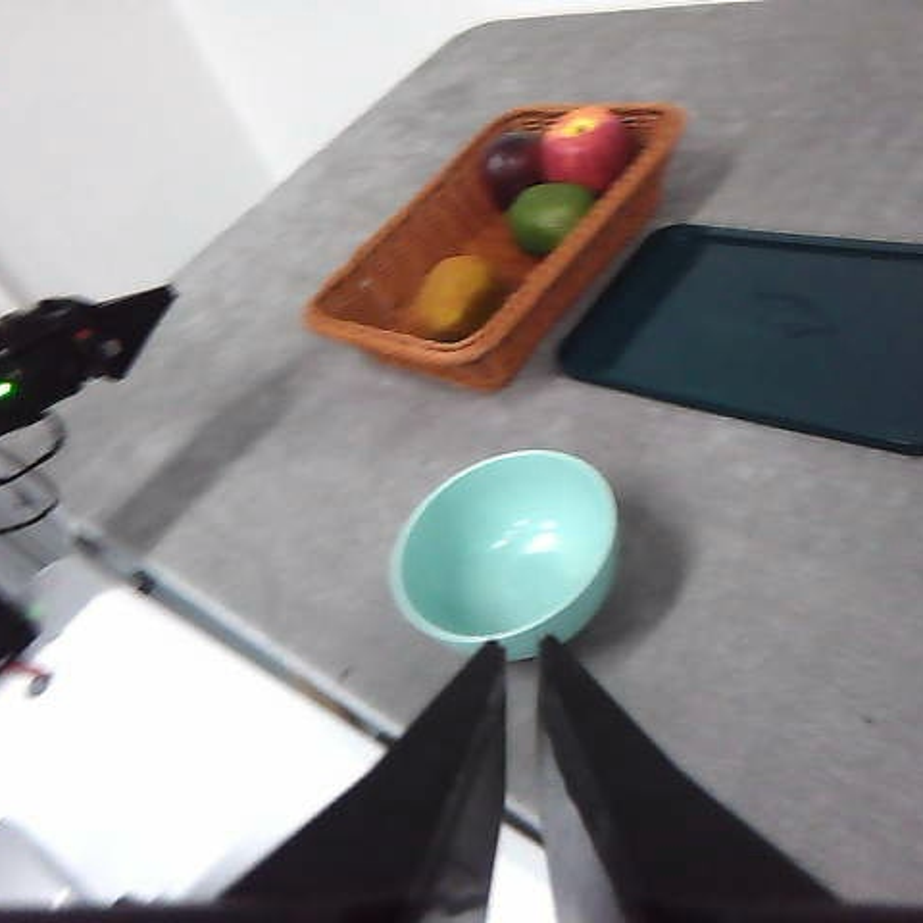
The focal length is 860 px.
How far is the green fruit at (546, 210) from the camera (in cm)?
62.6
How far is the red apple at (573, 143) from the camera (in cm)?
66.7
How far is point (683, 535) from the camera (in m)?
0.476
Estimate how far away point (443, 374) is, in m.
0.607
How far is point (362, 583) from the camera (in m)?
0.535
